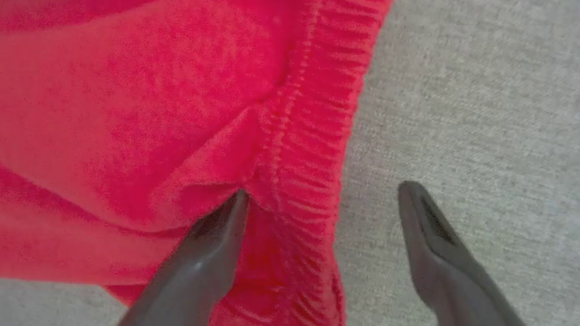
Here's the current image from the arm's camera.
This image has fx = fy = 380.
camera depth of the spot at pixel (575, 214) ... 109 millimetres
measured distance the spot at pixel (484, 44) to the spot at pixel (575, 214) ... 57 millimetres
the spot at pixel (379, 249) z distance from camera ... 121 millimetres
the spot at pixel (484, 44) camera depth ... 105 millimetres
